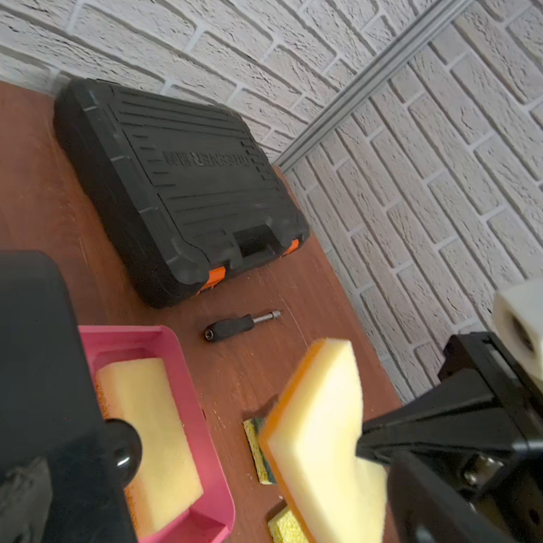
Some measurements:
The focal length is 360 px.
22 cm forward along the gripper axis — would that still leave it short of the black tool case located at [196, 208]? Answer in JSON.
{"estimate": true}
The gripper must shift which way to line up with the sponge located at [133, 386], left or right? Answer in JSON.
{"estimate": "left"}
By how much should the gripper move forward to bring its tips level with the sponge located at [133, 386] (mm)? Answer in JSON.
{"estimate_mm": 156}
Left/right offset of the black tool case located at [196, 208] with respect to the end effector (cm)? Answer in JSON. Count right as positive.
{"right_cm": -3.1}
